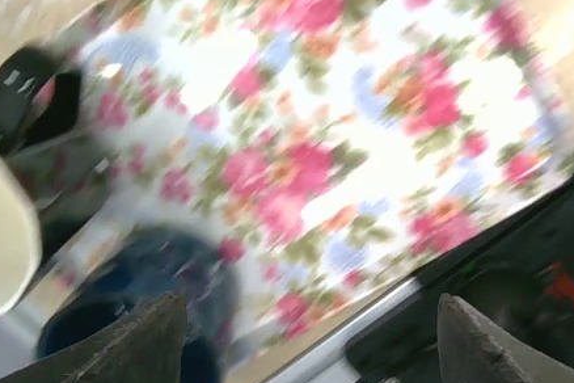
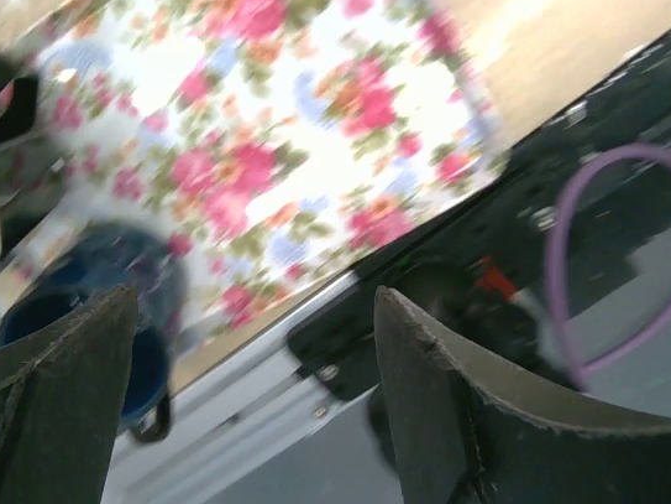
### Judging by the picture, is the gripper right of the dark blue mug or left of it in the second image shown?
Right.

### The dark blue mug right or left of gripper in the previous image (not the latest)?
Left.

